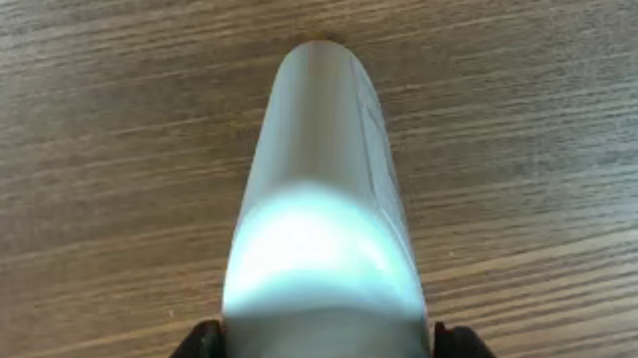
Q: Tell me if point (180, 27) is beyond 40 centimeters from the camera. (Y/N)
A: N
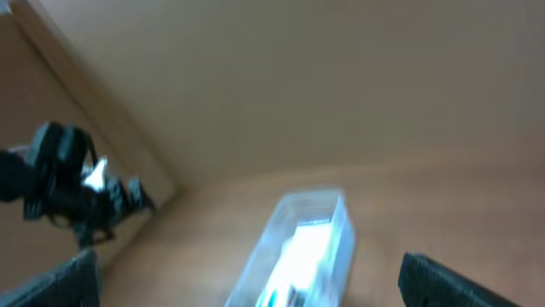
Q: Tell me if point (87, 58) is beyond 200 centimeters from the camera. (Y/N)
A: N
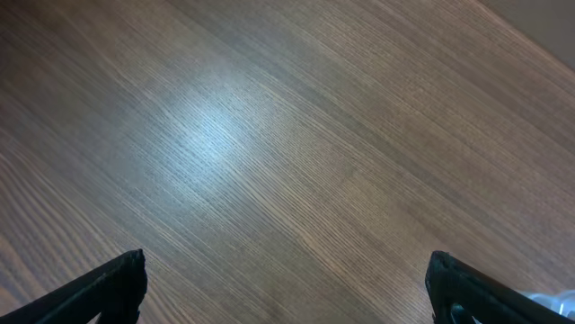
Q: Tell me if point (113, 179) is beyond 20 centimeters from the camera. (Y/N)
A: Y
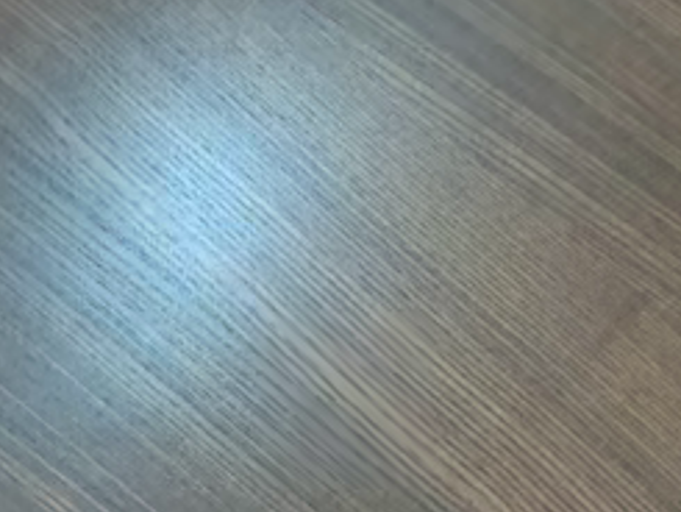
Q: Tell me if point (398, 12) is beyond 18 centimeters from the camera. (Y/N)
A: Y
